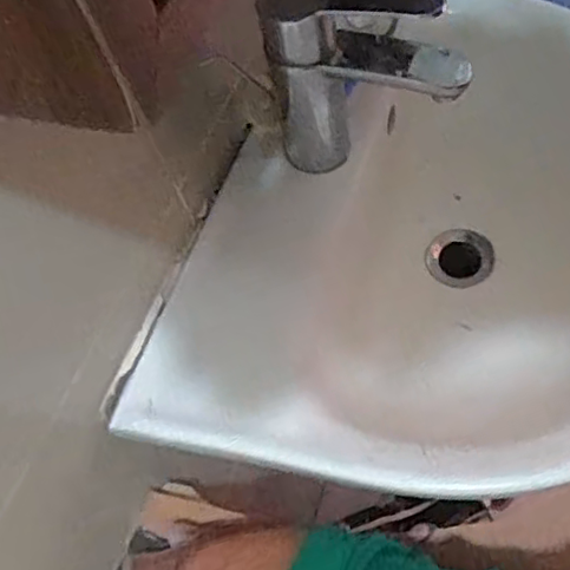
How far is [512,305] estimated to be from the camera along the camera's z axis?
1.900 feet

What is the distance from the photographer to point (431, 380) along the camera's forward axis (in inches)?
21.66

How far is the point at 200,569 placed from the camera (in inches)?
17.21

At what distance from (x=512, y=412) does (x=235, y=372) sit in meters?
0.191

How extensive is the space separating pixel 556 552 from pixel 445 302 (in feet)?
0.693

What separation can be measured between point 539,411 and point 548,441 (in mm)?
39

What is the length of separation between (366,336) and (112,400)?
0.200m

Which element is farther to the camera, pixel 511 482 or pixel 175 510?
pixel 175 510

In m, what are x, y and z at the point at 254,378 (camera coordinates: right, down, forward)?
(-0.017, 0.060, 0.509)

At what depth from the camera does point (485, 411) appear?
1.649ft

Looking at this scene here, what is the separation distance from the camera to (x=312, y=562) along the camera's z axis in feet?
1.402

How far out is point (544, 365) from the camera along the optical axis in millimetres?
519

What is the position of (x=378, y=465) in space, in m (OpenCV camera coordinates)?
(0.057, 0.103, 0.431)

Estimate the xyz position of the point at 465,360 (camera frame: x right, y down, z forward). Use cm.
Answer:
(14.4, 6.0, 55.8)

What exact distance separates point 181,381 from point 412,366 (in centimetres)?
18.4

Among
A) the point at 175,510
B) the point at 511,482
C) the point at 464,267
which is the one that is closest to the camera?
the point at 511,482

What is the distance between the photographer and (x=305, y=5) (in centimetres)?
40.8

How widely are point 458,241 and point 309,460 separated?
28.1 cm

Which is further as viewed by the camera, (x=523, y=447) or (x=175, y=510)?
(x=175, y=510)

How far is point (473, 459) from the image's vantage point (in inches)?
17.08

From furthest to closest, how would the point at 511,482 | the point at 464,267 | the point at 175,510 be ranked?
the point at 464,267, the point at 175,510, the point at 511,482

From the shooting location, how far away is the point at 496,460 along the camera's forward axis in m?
0.432
